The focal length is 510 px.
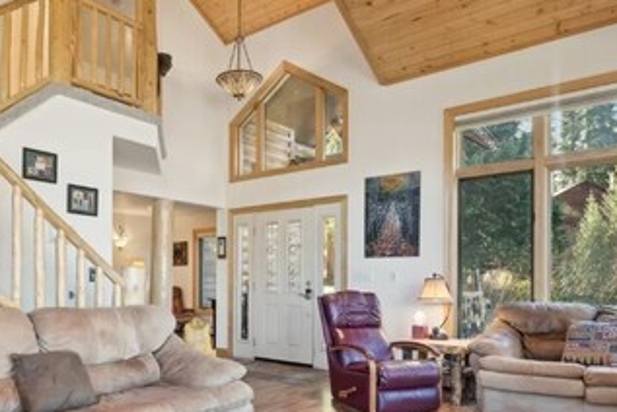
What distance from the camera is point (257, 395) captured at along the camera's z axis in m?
4.83

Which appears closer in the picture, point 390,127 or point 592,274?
point 592,274

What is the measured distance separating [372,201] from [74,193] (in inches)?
133

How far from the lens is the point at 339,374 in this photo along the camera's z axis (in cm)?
435

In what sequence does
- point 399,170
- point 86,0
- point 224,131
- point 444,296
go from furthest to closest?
point 224,131 > point 399,170 > point 444,296 > point 86,0

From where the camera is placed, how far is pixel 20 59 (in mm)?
3993

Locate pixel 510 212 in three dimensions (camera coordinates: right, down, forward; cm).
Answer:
(191, 12, 561)

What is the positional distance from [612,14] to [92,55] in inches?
176

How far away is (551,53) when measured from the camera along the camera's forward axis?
18.1ft

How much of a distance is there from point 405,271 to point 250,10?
397 cm

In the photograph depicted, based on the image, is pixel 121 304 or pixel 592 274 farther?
pixel 592 274

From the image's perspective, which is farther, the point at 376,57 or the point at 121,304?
the point at 376,57

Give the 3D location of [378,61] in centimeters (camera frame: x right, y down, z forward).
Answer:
(66, -151, 602)

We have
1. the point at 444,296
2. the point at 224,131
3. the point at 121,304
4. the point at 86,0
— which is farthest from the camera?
the point at 224,131

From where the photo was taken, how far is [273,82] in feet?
23.8

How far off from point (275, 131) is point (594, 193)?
146 inches

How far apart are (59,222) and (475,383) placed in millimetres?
3693

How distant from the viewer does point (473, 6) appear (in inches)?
207

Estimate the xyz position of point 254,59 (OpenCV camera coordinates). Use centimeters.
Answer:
(-84, -199, 741)

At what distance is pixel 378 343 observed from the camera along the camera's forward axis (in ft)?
15.6

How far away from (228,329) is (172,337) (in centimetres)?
388

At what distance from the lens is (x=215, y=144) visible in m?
7.33

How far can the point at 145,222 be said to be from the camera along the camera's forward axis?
9853 mm
